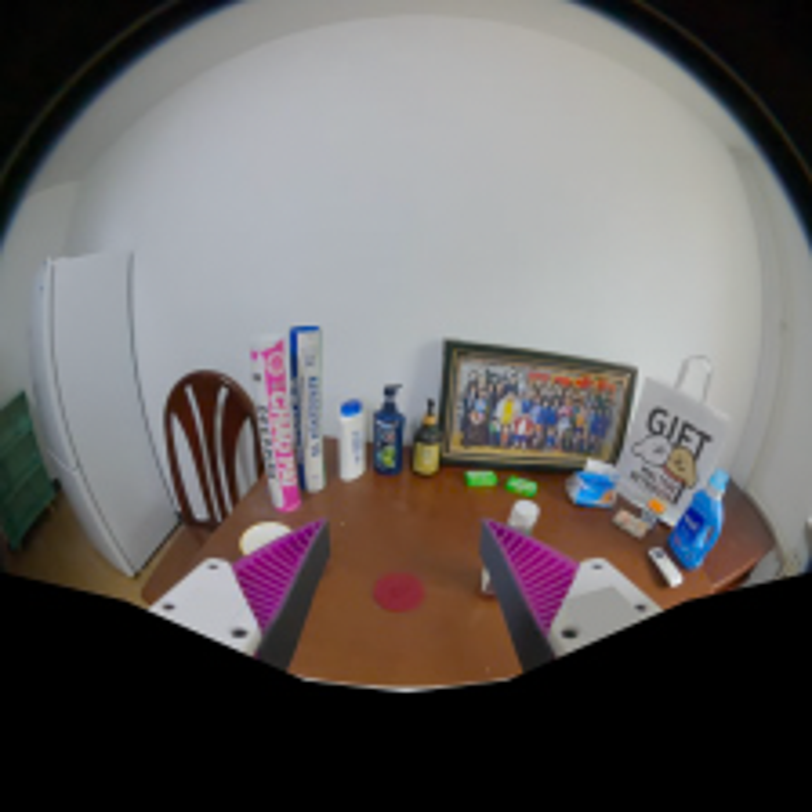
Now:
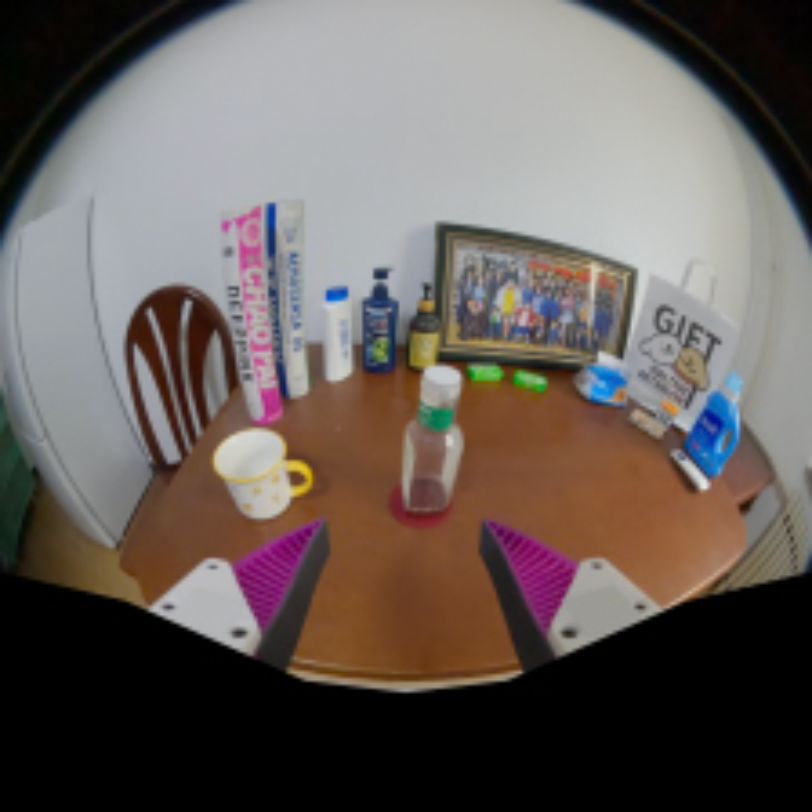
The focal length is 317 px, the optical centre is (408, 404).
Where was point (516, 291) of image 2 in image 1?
[515, 403]
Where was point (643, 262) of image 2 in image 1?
[642, 362]
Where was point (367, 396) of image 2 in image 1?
[376, 495]
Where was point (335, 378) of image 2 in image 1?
[348, 477]
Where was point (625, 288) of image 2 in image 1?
[625, 388]
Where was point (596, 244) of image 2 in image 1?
[596, 350]
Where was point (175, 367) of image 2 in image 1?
[210, 440]
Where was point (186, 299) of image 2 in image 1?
[223, 386]
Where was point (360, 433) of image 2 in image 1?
[361, 530]
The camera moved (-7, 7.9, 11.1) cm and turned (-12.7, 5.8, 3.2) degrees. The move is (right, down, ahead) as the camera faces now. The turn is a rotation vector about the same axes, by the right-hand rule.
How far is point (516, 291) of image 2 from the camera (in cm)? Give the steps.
Same point in image 1: (515, 403)
Lens distortion: too large to triangulate
Depth ~ 73.4 cm
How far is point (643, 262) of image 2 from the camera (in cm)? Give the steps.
Same point in image 1: (642, 362)
Lens distortion: too large to triangulate
Depth ~ 73.0 cm
